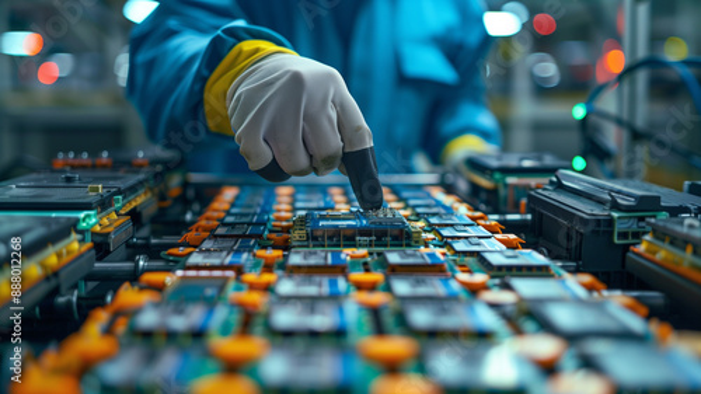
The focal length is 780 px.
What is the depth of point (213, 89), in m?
0.733
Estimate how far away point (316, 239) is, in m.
0.606
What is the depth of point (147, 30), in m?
0.943
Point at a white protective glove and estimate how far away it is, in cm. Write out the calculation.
Pixel: (295, 118)
Endpoints: (229, 90), (373, 152)
Size in pixels = sqrt((373 - 229)**2 + (152 - 90)**2) = 157 px
Physical size ~ 13.0 cm
Distance from the camera = focal length * physical size / size in pixels = 780 * 13.0 / 157 = 64.6 cm
